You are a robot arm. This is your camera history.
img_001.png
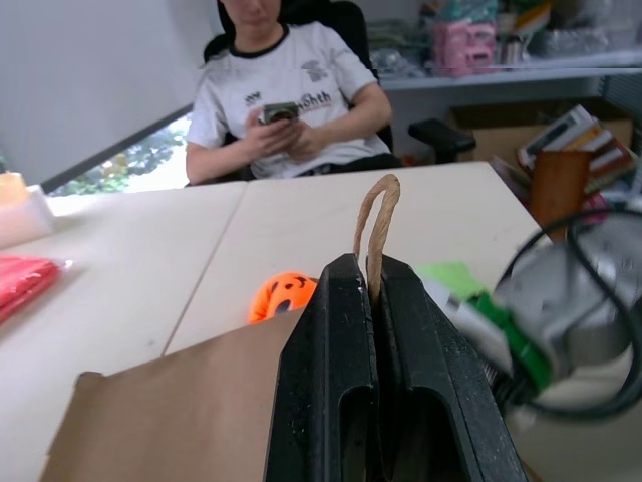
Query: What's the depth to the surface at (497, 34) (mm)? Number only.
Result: 1394
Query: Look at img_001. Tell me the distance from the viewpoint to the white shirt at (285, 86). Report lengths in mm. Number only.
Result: 1029
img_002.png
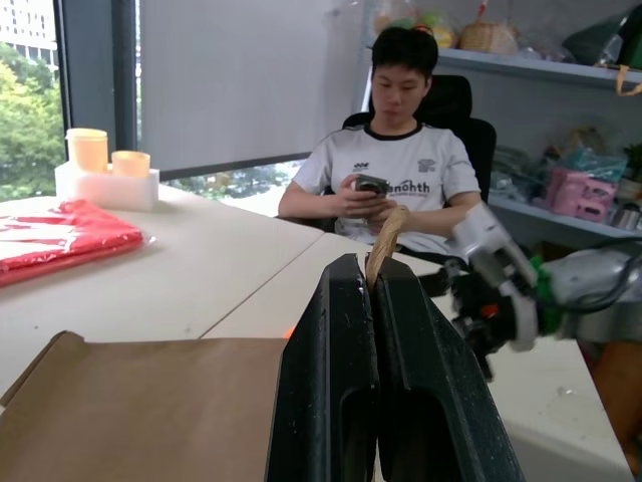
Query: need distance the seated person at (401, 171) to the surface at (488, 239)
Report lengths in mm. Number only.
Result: 794
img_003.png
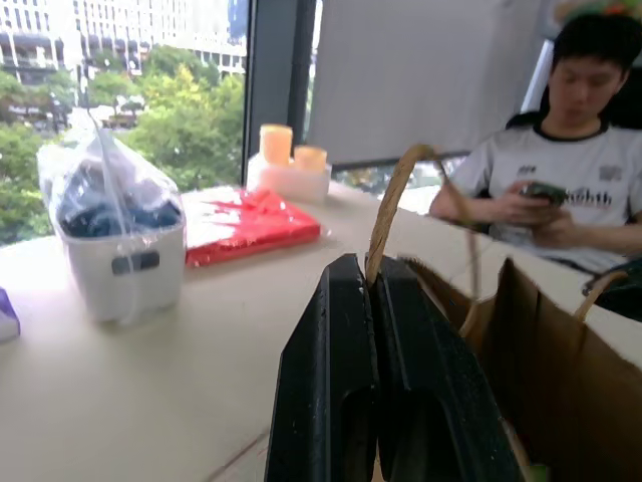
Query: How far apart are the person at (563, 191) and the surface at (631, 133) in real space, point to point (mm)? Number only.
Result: 350
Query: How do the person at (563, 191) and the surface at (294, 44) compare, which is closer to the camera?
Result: person at (563, 191)
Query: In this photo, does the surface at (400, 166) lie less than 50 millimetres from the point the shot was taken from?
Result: No.
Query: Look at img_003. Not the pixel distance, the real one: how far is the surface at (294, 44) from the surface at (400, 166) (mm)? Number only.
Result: 935
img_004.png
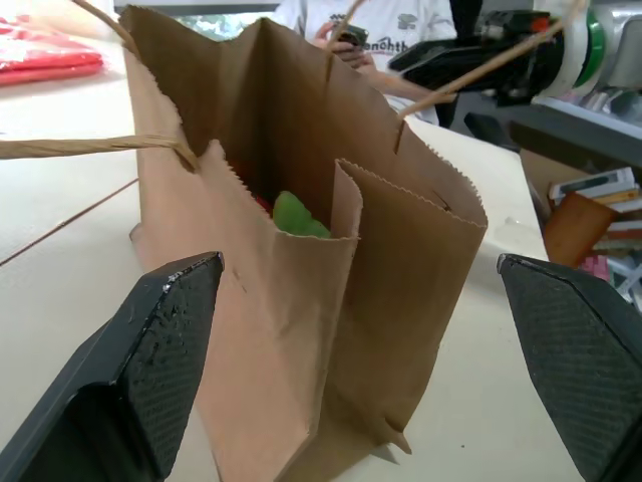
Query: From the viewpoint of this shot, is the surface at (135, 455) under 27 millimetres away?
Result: No.
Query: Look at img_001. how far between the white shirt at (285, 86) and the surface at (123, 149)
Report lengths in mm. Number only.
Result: 504
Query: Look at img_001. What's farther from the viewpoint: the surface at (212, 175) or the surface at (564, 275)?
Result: surface at (212, 175)
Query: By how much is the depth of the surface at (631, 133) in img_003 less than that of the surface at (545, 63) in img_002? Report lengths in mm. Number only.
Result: 360
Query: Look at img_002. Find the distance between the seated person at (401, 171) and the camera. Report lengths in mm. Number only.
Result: 1091
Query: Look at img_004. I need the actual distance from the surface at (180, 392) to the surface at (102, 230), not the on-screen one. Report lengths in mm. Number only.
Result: 255
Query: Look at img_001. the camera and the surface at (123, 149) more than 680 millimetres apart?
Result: Yes.
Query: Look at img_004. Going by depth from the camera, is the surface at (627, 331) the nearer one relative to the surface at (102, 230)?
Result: Yes.
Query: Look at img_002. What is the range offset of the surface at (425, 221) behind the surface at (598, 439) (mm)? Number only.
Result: 683
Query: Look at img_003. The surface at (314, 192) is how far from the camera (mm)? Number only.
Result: 679
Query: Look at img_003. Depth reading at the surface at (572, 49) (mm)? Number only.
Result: 852
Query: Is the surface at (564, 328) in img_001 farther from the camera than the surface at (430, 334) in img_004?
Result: Yes.
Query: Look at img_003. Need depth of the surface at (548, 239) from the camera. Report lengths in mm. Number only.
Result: 863
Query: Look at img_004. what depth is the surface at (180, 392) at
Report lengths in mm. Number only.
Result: 73
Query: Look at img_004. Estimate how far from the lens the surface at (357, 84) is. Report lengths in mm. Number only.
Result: 184
